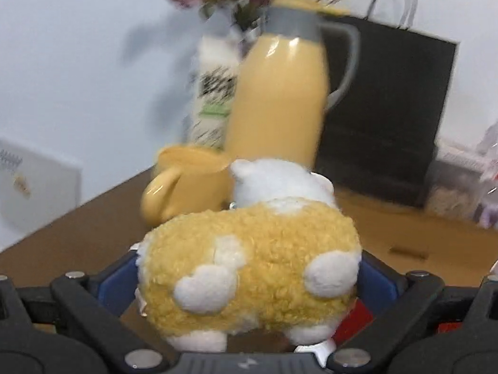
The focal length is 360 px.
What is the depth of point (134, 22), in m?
0.78
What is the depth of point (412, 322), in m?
0.07
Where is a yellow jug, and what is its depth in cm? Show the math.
Location: (281, 102)
Opposite edges: (241, 64), (332, 106)
Size in the image = sqrt((332 - 241)^2 + (106 - 64)^2) = 100 px
Physical size: about 14.1 cm
Depth = focal length * physical size / size in the image = 360 * 14.1 / 100 = 50.8 cm
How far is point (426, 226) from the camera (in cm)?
44.9
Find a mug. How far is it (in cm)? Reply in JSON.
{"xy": [191, 181], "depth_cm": 42.3}
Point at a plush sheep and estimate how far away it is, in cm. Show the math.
Location: (275, 263)
Opposite edges: (137, 263), (359, 245)
Size in the image = sqrt((359 - 137)^2 + (263 - 245)^2) = 223 px
Physical size: about 8.4 cm
Depth = focal length * physical size / size in the image = 360 * 8.4 / 223 = 13.6 cm
